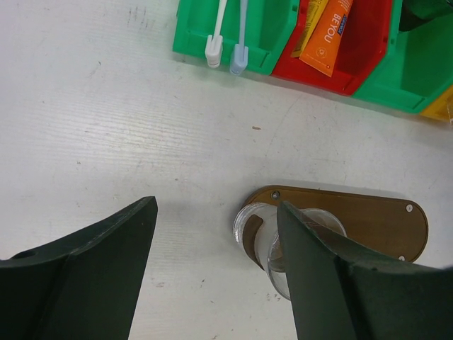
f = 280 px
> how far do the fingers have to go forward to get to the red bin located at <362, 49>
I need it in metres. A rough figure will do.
0.26 metres
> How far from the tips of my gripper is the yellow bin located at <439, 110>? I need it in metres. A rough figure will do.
0.42 metres
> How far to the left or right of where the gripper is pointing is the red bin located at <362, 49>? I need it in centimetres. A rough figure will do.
right 18 centimetres
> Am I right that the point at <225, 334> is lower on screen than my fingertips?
yes
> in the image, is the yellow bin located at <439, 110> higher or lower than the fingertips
higher
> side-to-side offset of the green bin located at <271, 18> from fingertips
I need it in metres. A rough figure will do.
right 0.06 metres
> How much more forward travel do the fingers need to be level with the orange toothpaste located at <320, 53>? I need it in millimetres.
249 millimetres
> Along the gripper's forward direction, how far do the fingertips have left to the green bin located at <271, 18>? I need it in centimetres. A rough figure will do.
28 centimetres
